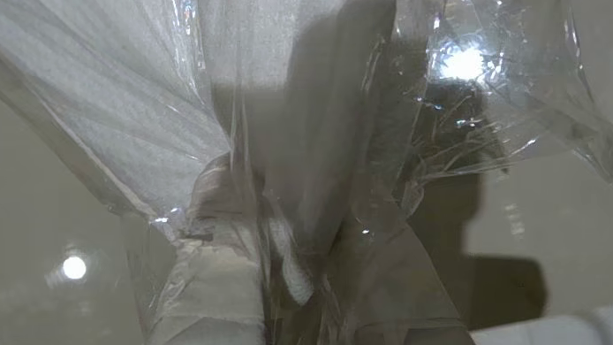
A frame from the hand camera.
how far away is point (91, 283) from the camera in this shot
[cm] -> Approximately 21.8 cm
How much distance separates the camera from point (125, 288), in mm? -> Approximately 217 mm
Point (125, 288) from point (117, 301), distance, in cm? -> Approximately 0.6 cm
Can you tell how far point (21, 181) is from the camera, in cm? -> Approximately 21.9 cm
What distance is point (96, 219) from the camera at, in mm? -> Approximately 217 mm
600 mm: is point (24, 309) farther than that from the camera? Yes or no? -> No
